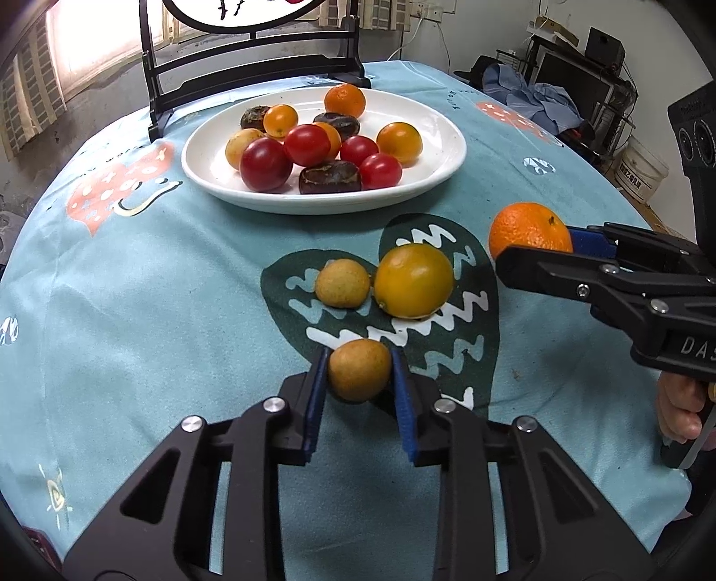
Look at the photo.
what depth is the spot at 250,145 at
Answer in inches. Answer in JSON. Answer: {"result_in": 6.3}
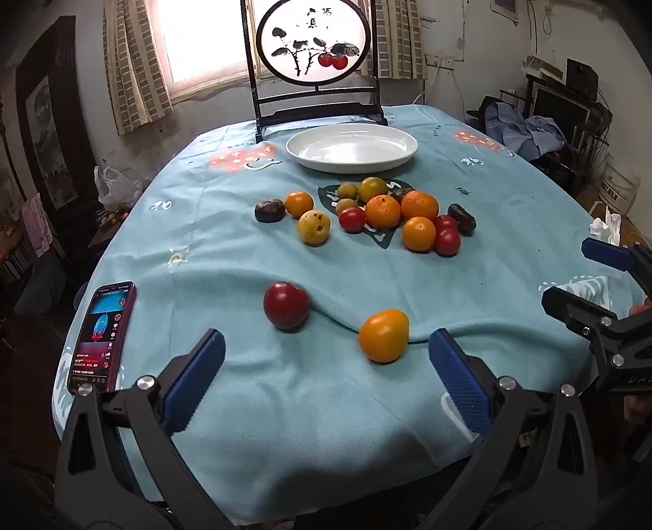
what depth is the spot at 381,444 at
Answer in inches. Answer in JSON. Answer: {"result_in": 4.8}
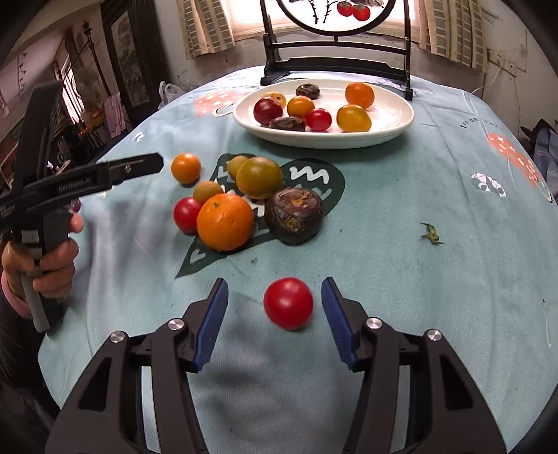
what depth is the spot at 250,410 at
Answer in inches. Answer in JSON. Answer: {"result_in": 3.5}
